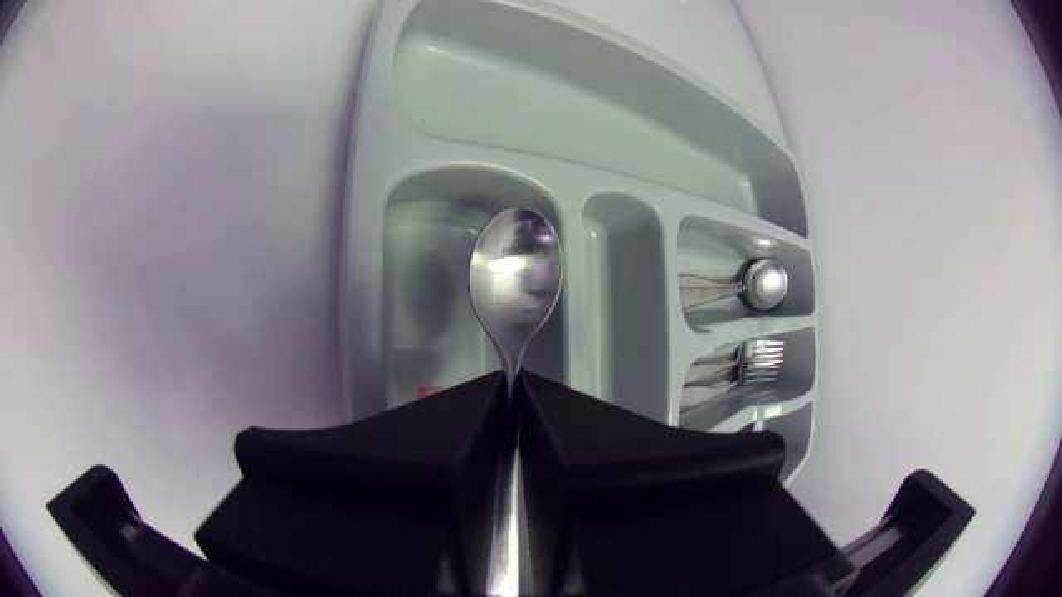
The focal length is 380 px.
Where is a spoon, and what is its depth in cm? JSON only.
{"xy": [518, 262], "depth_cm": 10.7}
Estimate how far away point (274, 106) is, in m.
0.110
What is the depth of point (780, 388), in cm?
25.1
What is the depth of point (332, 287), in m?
0.120
